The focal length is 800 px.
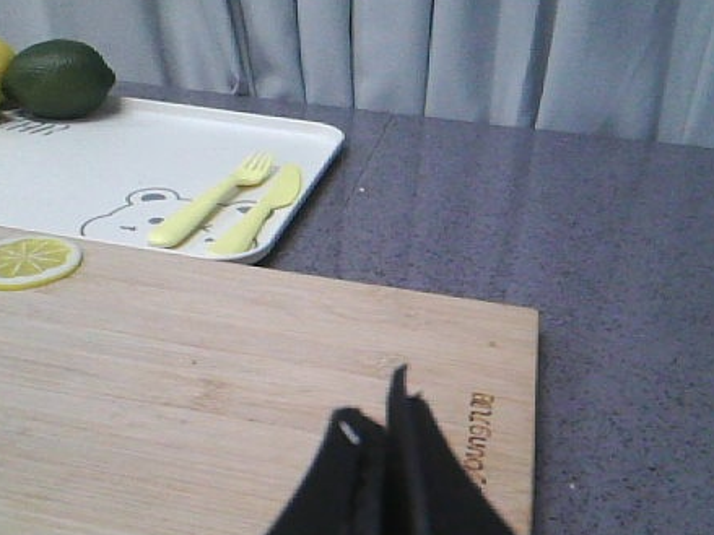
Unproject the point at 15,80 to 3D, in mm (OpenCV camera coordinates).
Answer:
(-284, -156, 671)

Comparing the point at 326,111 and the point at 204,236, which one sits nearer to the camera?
the point at 204,236

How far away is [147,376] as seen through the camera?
0.368 metres

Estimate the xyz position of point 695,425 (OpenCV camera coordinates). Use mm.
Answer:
(161, 75, 385)

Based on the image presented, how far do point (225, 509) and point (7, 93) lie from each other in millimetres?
519

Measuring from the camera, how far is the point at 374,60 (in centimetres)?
76.4

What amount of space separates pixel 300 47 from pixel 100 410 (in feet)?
1.701

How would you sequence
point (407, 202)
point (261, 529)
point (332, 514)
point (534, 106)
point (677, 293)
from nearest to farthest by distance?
point (332, 514) < point (261, 529) < point (677, 293) < point (407, 202) < point (534, 106)

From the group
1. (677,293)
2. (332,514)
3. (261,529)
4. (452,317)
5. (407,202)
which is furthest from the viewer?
(407,202)

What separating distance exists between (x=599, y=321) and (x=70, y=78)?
46.8cm

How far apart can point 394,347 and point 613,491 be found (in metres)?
0.120

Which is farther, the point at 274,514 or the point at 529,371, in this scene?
the point at 529,371

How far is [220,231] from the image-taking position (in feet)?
1.720

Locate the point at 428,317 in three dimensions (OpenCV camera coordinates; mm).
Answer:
(38, 27, 423)

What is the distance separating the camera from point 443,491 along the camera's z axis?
8.8cm

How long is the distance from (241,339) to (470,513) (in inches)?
12.70

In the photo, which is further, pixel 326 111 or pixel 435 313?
pixel 326 111

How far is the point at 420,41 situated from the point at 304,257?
1.071ft

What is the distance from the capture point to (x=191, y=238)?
0.515 m

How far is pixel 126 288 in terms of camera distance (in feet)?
1.425

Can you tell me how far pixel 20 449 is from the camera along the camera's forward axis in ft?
1.060

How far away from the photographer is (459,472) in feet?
0.303

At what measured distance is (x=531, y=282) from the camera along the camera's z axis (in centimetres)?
50.0
